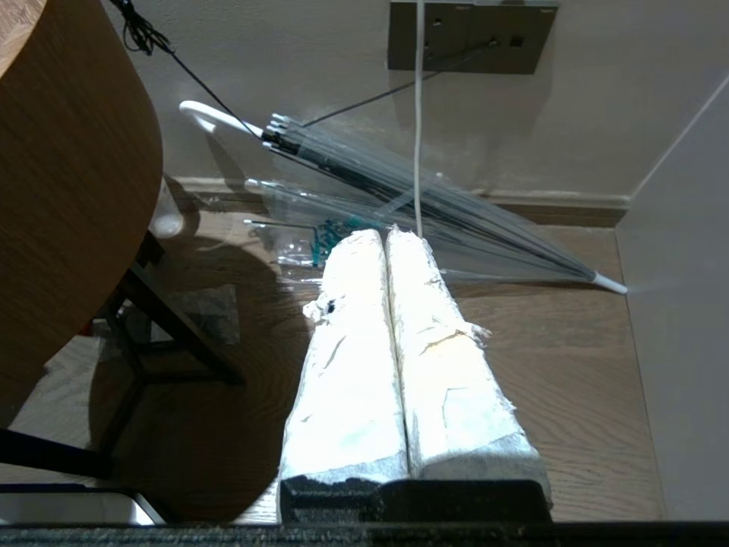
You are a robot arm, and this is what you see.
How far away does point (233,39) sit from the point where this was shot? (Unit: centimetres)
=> It's about 57.0 centimetres away.
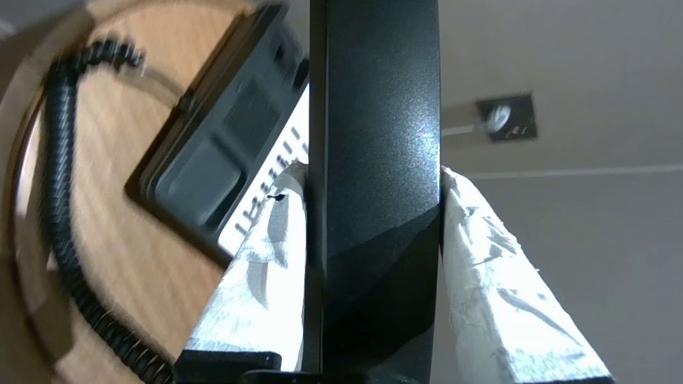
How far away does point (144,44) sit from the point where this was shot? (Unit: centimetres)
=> It's about 30.3 centimetres away.
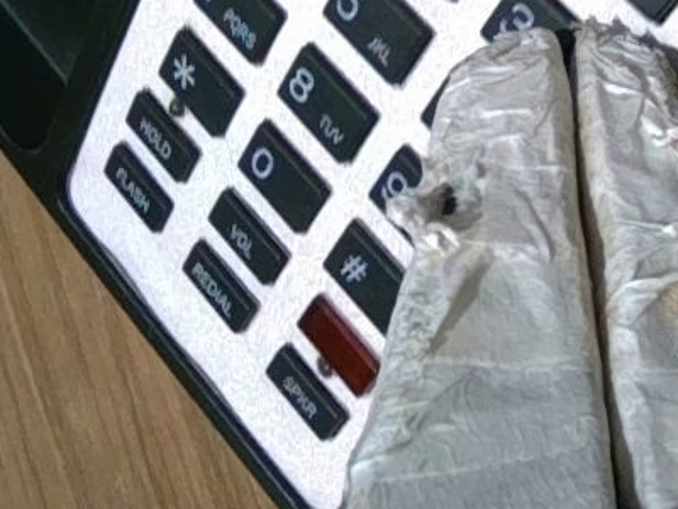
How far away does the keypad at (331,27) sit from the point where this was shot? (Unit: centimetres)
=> It's about 14.9 centimetres away.
